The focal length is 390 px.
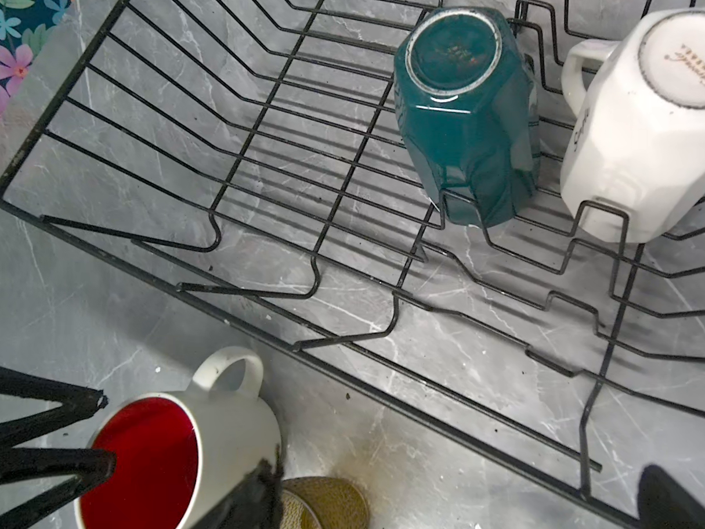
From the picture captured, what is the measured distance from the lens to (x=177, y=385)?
0.374 meters

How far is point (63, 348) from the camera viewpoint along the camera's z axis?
17.15 inches

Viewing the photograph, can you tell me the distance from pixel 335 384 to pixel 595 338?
0.641ft

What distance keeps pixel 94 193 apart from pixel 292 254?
24.5cm

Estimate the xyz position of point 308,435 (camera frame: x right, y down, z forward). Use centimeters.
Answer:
(-2.9, 12.0, 31.3)

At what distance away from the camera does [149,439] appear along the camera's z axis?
30.6 centimetres

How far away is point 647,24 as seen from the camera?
0.143 metres

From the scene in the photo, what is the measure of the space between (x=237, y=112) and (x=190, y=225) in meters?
0.114

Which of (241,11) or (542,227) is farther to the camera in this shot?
(241,11)

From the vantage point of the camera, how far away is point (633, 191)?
0.557ft

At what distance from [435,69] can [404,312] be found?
17.3 cm

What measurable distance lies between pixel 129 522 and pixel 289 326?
14.3cm

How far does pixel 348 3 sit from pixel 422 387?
361 mm

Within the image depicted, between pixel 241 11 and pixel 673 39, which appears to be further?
pixel 241 11

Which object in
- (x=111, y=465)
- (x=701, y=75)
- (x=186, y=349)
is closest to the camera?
(x=701, y=75)

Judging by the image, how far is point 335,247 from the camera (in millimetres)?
344

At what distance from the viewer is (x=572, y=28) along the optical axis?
302mm

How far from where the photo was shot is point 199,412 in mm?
264

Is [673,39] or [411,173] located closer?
[673,39]

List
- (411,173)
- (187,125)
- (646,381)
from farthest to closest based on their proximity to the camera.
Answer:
(187,125)
(411,173)
(646,381)

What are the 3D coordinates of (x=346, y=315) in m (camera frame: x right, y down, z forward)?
(-0.001, 0.038, 0.324)

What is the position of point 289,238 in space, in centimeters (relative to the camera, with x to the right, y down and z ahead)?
(-5.0, -2.1, 36.5)

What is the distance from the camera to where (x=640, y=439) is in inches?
8.41
